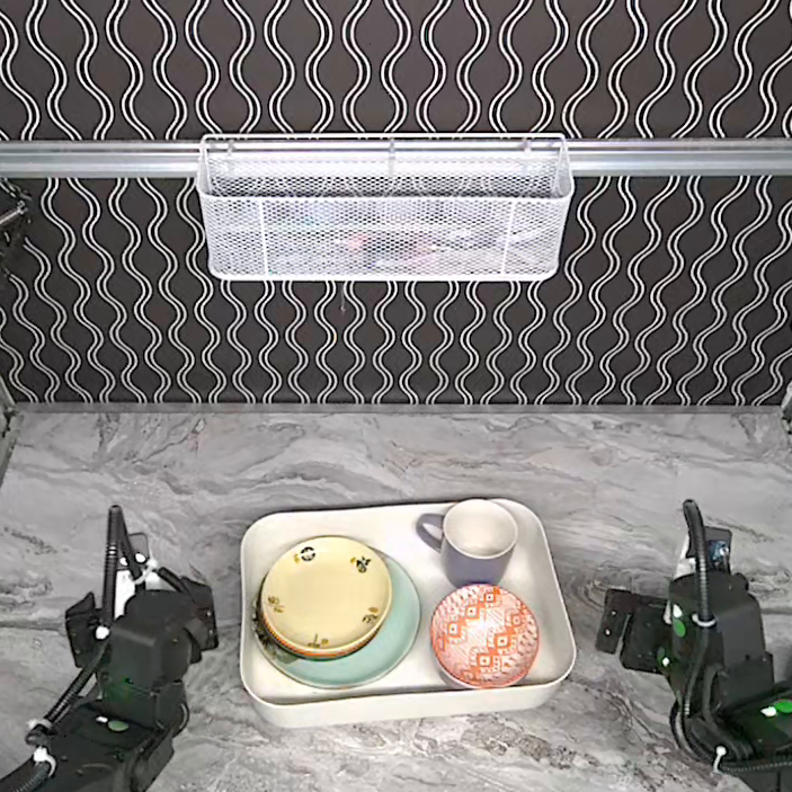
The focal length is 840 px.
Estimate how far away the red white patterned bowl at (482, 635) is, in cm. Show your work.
Actual span ≈ 11.7 cm
Endpoints: (445, 597), (520, 673)
Span in the image = √((520 − 445)² + (673 − 597)²) = 107 px
Distance = focal length × actual span ÷ span in the image = 840 × 11.7 ÷ 107 = 91.9 cm
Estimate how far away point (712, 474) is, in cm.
116.1
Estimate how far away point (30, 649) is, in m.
0.98
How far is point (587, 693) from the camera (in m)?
0.95
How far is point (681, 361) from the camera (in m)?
1.20
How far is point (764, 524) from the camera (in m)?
1.10
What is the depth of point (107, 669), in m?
0.67
